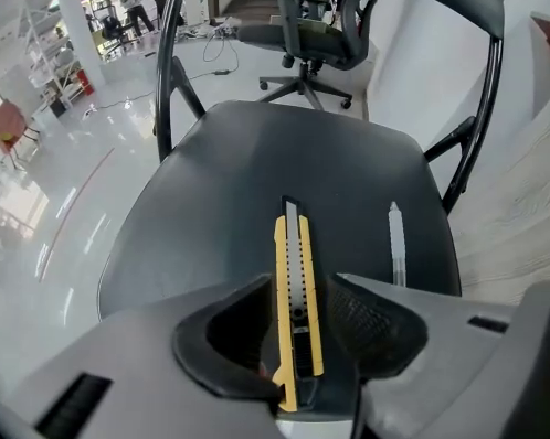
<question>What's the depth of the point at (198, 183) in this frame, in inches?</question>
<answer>6.7 inches.</answer>
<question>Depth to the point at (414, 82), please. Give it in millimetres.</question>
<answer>293 millimetres.</answer>
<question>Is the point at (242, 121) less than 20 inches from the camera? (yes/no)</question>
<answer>Yes.</answer>
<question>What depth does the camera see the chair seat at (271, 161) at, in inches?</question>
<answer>7.3 inches.</answer>
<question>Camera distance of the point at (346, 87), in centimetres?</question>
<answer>86.9 centimetres.</answer>
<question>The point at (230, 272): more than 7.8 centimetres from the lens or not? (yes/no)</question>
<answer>Yes.</answer>
